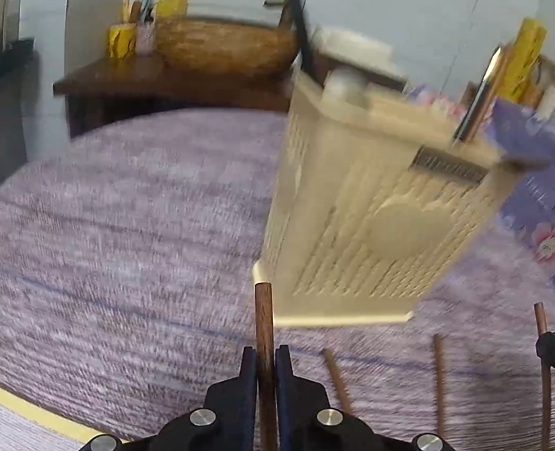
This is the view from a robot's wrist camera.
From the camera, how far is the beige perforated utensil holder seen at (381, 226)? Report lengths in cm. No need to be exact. Roughly 17 cm.
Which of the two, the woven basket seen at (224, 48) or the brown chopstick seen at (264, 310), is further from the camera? The woven basket sits farther back.
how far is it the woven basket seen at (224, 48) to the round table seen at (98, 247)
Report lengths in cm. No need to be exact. Approximately 57 cm.
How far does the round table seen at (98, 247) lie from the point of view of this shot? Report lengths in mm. It's 237 mm away.
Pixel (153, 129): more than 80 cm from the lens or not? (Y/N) N
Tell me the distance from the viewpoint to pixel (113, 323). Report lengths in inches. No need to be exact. It's 7 in away.
